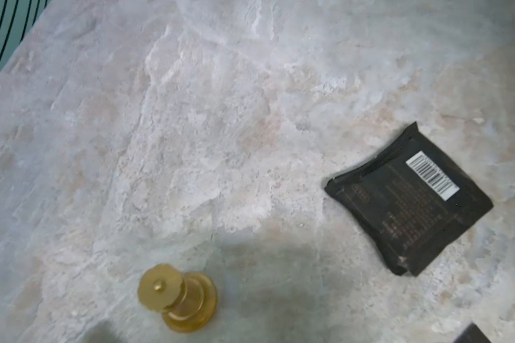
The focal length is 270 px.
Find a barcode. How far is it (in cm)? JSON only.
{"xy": [421, 164], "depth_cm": 19.0}
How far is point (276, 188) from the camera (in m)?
0.184
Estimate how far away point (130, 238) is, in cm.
16.9
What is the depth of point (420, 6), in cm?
27.2
